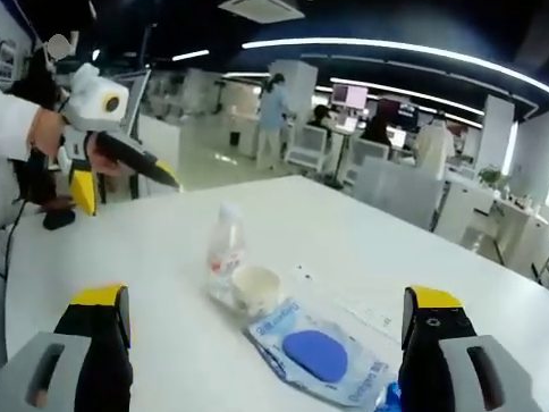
Relative to the camera, the point at (296, 232) sits at a depth of sixty-eight centimetres.
Relative to the camera, the point at (313, 267) sits at a depth of fifty-four centimetres.
Relative to the camera, the point at (335, 28) sits at a depth of three hundred twelve centimetres.
Relative to the camera, the point at (62, 118) sits at a depth of twenty centimetres.
Relative to the camera, the point at (294, 146) sits at a depth of three hundred five centimetres.
Relative to the camera, the point at (446, 76) sits at a depth of three hundred sixty-eight centimetres.
